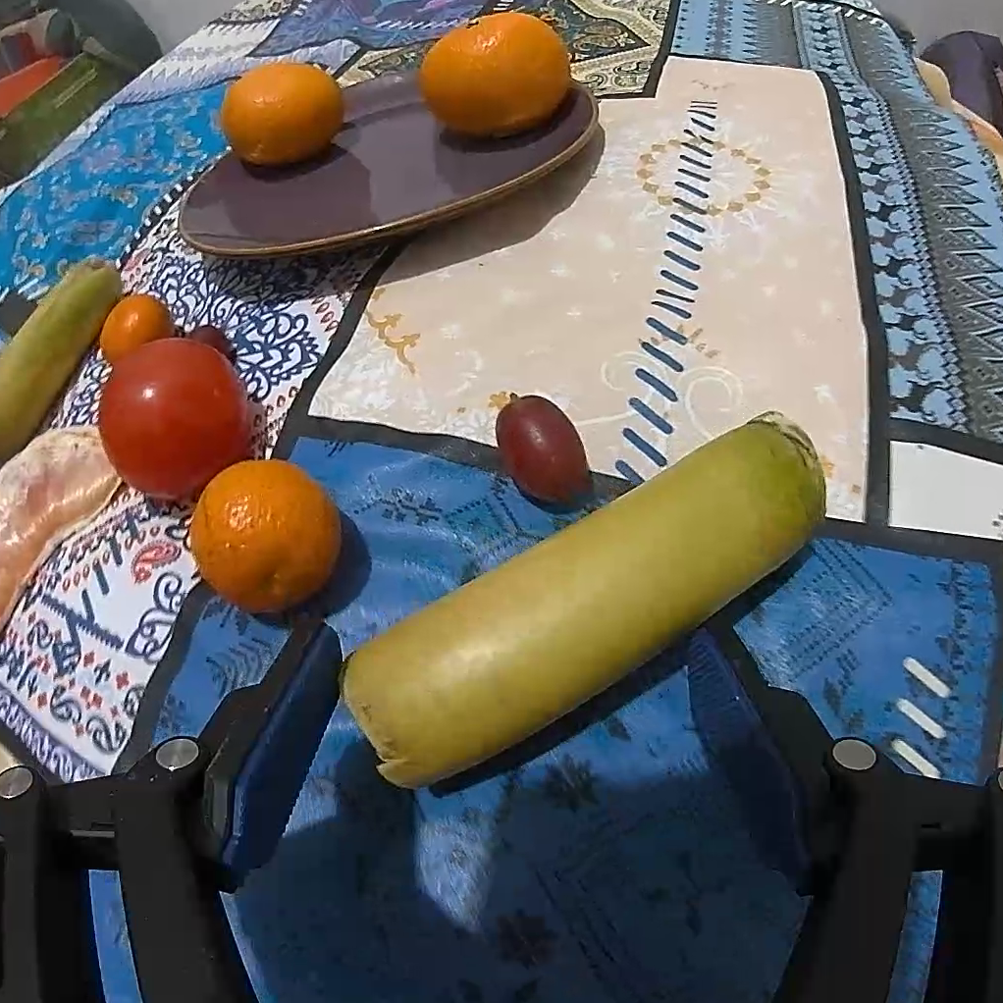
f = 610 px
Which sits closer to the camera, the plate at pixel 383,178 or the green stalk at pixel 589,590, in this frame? The green stalk, I think.
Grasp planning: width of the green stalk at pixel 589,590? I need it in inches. Approximately 1.2 in.
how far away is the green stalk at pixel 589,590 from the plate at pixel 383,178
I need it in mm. Around 215 mm.
